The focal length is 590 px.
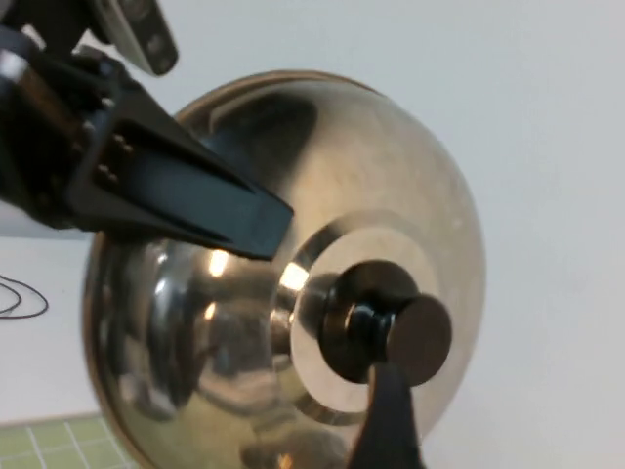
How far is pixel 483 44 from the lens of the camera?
59.1cm

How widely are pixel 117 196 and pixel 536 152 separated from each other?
452mm

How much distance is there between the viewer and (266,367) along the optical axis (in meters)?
0.22

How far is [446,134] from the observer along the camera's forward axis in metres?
0.63

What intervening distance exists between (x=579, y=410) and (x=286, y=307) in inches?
15.70

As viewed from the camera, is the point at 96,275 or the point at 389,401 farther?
the point at 96,275

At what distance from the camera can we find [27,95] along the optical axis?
0.17m

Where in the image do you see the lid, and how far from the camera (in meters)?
[226,322], 0.220 meters

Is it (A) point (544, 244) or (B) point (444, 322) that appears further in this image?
(A) point (544, 244)

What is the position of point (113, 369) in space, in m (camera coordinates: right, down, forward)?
(-0.075, 0.047, 0.226)

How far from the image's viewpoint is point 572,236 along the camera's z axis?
52.1 cm

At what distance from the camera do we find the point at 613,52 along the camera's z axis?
492mm

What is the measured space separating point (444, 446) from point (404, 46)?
1.439ft

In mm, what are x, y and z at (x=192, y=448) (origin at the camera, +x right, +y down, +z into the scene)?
(-45, 78, 230)

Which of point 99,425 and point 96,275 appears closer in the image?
point 96,275

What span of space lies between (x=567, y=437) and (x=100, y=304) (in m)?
0.45

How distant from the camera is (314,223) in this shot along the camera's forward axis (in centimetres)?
22.9

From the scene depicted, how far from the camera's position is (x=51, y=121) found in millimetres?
183
